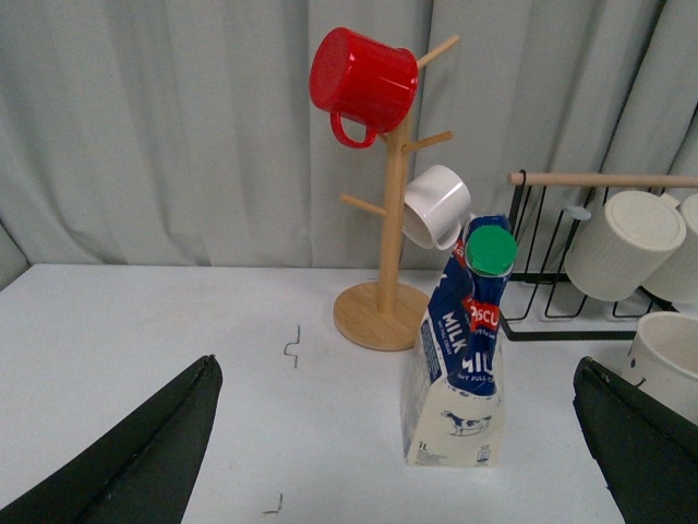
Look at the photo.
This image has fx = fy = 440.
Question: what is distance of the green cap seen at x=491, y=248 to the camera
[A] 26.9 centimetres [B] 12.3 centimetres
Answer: [A] 26.9 centimetres

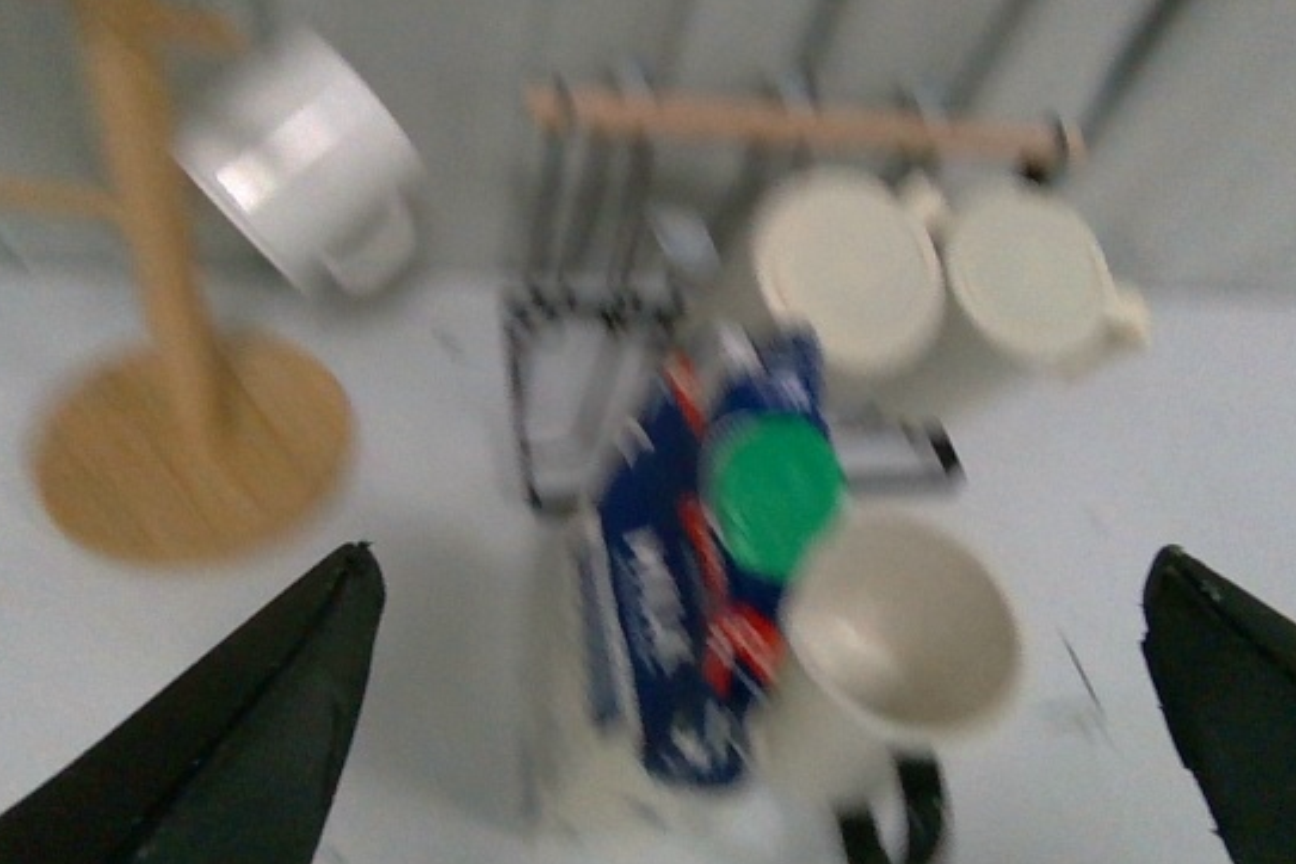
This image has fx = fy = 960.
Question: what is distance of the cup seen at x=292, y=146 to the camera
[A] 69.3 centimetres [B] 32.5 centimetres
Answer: [B] 32.5 centimetres

